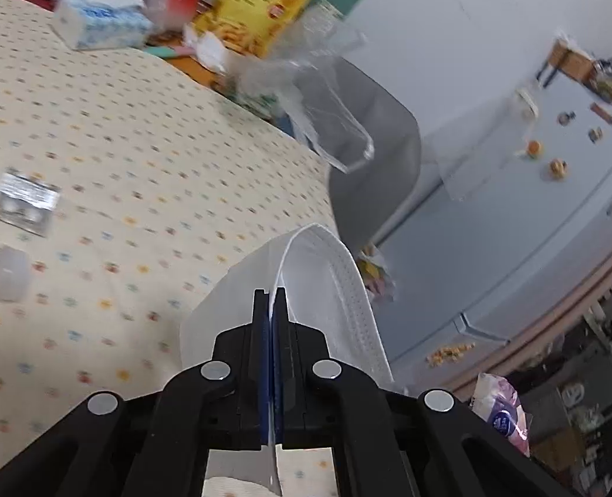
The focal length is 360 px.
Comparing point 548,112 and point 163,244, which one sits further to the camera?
point 548,112

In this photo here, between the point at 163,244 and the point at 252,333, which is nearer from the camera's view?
the point at 252,333

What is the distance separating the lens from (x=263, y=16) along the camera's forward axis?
650 millimetres

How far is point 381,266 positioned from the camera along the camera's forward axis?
4.568 ft

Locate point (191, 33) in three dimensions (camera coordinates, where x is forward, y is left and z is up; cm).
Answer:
(62.3, 23.0, 44.4)

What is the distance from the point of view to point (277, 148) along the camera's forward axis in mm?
560

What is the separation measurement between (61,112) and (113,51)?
0.688 feet

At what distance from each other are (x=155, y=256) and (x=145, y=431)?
22.2cm

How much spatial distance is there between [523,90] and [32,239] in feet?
4.562

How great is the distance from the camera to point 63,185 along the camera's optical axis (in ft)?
0.789

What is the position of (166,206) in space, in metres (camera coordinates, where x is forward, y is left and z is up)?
(0.312, 0.127, 0.037)

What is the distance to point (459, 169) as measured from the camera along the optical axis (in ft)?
4.032

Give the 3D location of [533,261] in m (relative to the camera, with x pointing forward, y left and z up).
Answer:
(0.935, -0.687, -0.059)

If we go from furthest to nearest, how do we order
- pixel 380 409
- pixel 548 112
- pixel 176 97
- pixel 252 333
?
pixel 548 112 → pixel 176 97 → pixel 252 333 → pixel 380 409

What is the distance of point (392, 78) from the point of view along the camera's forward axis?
102.3 centimetres

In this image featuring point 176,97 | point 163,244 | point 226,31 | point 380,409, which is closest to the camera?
point 380,409

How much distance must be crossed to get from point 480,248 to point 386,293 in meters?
0.400

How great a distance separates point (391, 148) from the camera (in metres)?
1.060

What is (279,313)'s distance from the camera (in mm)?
108

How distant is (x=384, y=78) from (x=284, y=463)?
107.8cm

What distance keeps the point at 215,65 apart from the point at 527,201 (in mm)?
990

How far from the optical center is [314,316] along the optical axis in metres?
0.155

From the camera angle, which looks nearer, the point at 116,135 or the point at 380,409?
the point at 380,409
